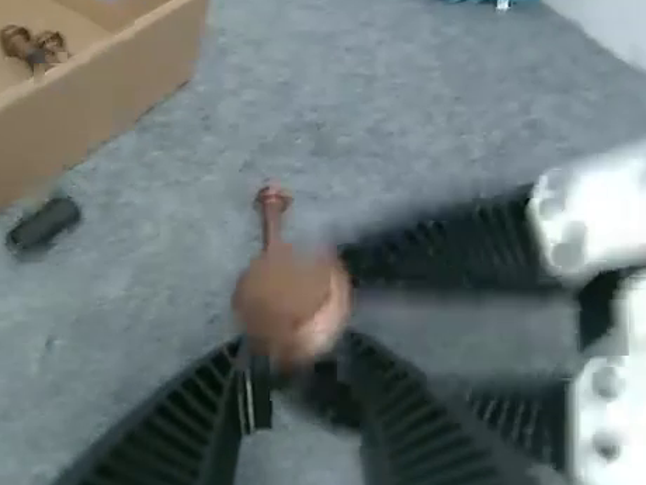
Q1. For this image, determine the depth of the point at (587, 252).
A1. 0.129 metres

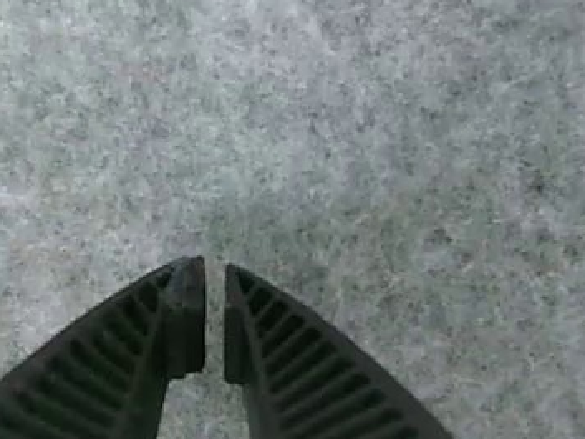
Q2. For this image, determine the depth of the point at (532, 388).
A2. 0.141 metres

